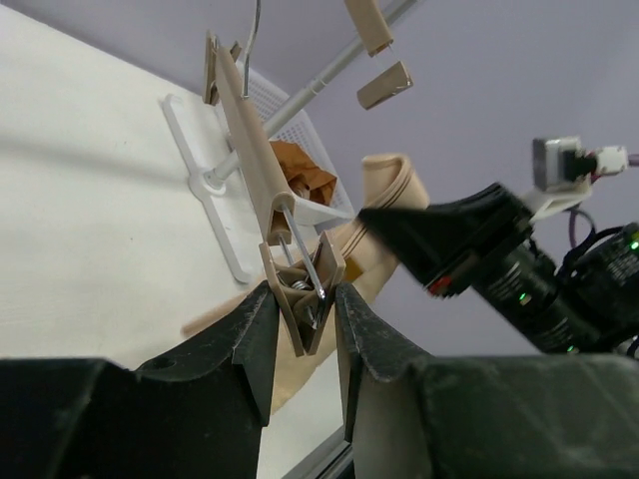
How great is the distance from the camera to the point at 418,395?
0.037 m

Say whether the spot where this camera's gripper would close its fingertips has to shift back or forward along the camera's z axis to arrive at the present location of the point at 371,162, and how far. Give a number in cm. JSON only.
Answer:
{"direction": "forward", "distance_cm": 17.5}

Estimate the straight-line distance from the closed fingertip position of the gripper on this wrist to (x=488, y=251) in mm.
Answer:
197

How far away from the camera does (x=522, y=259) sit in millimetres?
299

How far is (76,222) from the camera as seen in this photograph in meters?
0.439

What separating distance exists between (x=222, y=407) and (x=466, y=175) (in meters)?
0.828

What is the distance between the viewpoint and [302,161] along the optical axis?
0.863m

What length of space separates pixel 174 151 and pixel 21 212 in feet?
0.946

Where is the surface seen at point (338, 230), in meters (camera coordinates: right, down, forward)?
(0.015, -0.013, 0.345)

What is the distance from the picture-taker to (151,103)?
0.666 meters

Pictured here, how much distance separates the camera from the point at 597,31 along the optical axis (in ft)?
2.277

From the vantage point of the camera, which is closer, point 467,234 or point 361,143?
point 467,234

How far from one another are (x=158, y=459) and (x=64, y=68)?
2.180 ft

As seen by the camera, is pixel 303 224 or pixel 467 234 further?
pixel 303 224

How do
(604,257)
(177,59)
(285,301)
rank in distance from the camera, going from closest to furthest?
(285,301) → (604,257) → (177,59)

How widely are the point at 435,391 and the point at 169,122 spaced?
73.7cm

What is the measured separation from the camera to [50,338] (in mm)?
357

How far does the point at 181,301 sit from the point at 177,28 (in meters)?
0.482

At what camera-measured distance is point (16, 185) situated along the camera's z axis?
1.330 feet

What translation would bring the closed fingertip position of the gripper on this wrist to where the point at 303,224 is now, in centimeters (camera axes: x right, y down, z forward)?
(-3.7, -6.3, 71.2)

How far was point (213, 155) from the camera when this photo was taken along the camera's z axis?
73.8 centimetres

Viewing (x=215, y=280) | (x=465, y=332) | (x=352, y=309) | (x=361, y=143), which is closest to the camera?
(x=352, y=309)

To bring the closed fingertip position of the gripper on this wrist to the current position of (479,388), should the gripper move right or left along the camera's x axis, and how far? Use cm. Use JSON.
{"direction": "right", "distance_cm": 1.9}

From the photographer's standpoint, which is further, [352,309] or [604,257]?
[604,257]

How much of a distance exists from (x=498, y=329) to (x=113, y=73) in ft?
2.760

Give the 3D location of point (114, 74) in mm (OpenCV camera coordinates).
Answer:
(-338, -278, 628)

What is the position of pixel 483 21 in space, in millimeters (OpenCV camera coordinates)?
(330, -457, 790)
